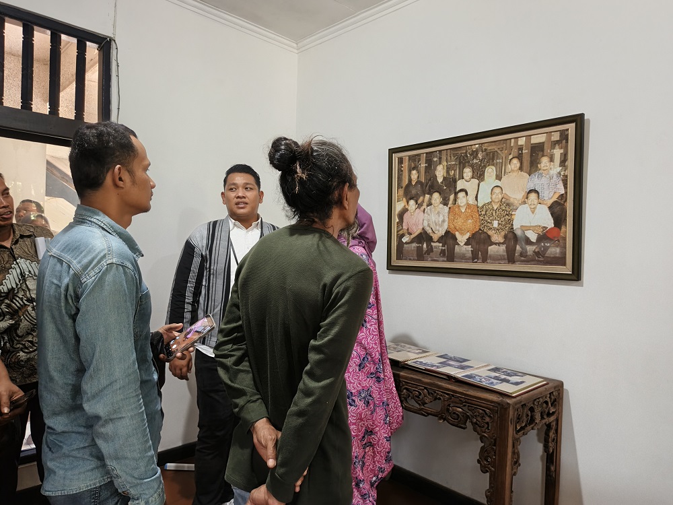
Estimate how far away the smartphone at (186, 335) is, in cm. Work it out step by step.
Opposite edges: (165, 355), (213, 320)
Actual size across the line of sight ≈ 18.4 cm
Size in pixels = √((213 − 165)² + (355 − 320)²) = 59 px
Focal length ≈ 450 px
Depth = focal length × actual size / size in pixels = 450 × 18.4 / 59 = 140.3 cm
